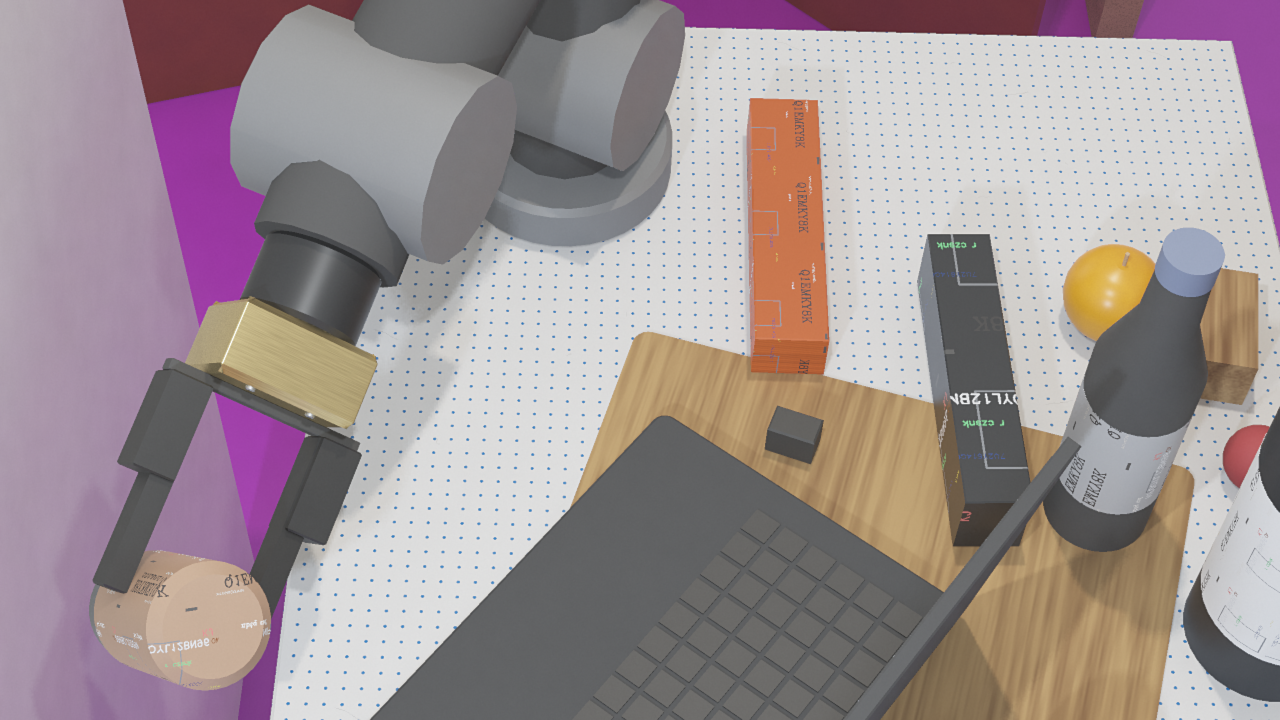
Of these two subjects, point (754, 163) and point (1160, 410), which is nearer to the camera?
point (1160, 410)

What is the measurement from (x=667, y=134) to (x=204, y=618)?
47.9cm

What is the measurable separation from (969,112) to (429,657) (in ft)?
1.752

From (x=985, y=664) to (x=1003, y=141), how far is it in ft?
1.280

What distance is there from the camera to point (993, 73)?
1391mm

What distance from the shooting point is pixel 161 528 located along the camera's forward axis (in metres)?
1.571

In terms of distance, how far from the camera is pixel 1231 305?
123.0cm

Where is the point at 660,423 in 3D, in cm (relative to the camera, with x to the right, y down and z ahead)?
(1.2, 3.7, 119.5)

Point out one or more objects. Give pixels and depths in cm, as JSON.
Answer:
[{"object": "block", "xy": [793, 434], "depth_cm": 118.1}, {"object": "bottle", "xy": [1137, 401], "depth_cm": 105.4}]

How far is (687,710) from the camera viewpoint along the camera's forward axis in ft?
3.561

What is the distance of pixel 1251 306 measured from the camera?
48.44 inches

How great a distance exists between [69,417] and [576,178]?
351 mm

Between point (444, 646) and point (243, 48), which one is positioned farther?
point (243, 48)

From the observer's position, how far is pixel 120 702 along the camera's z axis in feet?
4.746

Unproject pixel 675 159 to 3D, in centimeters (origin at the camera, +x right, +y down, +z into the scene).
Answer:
(2.3, -13.0, 133.6)

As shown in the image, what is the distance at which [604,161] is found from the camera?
1226 millimetres

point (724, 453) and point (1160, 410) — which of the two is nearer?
point (1160, 410)

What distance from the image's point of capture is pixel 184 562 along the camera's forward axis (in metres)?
0.986
